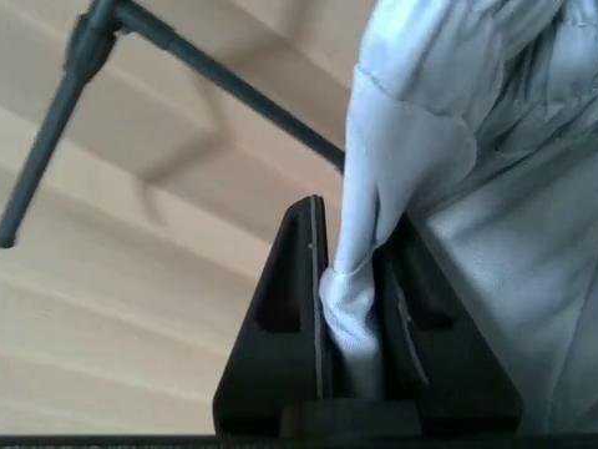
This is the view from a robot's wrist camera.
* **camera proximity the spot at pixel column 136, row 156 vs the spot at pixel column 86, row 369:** the spot at pixel column 136, row 156
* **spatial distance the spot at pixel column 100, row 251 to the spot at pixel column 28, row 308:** 6.1 inches
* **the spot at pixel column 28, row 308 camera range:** 26.7 inches
